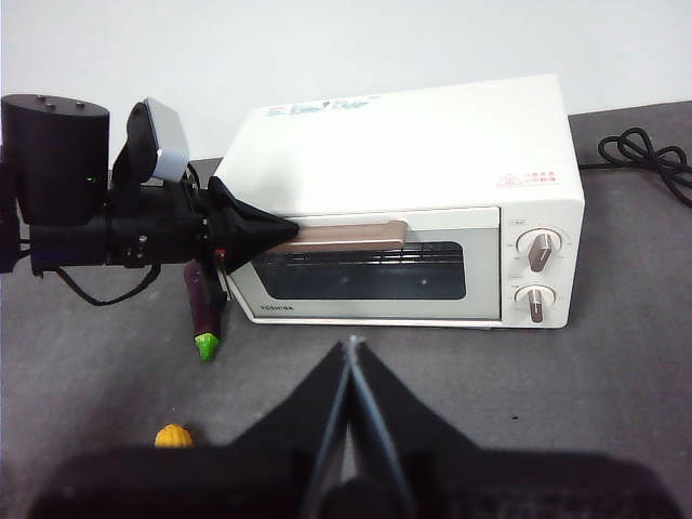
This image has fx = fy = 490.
<question>Distance from camera: which is greater, the oven at (433,151) or the point at (107,134)?</question>
<answer>oven at (433,151)</answer>
<question>Which of the two, the point at (357,456) or the point at (345,238), is further from the camera?</question>
<answer>point at (345,238)</answer>
<question>What depth would a depth sensor at the camera report for the point at (230,138) in mm? Number only.</question>
<answer>904</answer>
